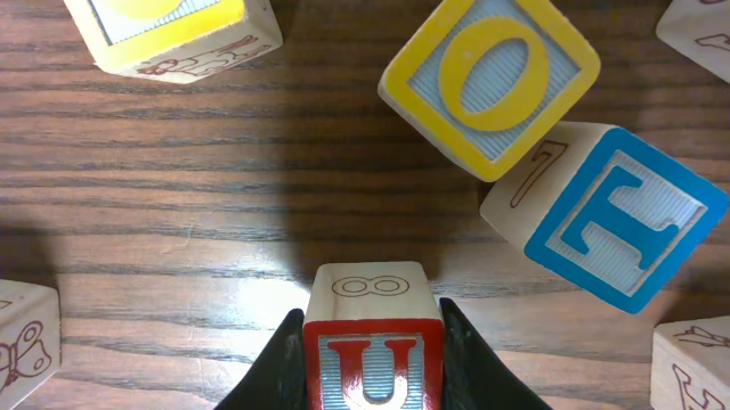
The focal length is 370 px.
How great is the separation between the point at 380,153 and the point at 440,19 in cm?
4.1

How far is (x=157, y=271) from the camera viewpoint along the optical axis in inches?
4.27

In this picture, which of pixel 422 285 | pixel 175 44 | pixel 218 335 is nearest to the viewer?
pixel 175 44

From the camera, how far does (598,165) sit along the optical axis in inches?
2.72

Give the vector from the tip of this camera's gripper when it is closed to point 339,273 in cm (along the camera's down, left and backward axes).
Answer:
(-1.6, 0.6, -0.5)

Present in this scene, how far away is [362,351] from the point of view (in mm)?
77

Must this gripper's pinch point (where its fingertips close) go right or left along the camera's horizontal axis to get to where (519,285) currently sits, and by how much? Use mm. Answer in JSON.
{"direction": "right", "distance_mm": 47}

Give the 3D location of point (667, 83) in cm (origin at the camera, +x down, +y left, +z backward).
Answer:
(-3.1, -7.9, -9.4)

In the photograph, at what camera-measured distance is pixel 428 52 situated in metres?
0.07

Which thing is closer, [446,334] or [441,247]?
[446,334]

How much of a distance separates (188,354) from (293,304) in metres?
0.04

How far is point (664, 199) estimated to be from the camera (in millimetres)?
70

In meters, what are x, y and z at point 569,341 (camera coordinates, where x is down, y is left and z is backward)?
(0.042, -0.064, -0.112)

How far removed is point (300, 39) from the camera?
0.09 meters

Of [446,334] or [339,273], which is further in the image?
[339,273]

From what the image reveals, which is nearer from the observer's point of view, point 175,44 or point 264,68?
point 175,44

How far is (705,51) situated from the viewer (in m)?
0.09

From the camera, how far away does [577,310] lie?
11.0 cm

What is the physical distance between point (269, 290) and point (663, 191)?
0.10 metres

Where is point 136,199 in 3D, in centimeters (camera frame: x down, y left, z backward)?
(-0.1, 6.3, -10.3)

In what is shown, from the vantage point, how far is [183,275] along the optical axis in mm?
109

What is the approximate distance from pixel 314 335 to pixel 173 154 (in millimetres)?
62

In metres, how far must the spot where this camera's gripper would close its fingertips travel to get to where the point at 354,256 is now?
0.02

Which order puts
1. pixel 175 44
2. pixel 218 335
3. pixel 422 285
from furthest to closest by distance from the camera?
pixel 218 335
pixel 422 285
pixel 175 44

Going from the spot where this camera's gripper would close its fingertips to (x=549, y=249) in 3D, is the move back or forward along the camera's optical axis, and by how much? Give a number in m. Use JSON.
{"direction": "back", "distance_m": 0.022}

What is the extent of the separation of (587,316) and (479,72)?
87 millimetres

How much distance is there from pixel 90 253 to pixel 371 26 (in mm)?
102
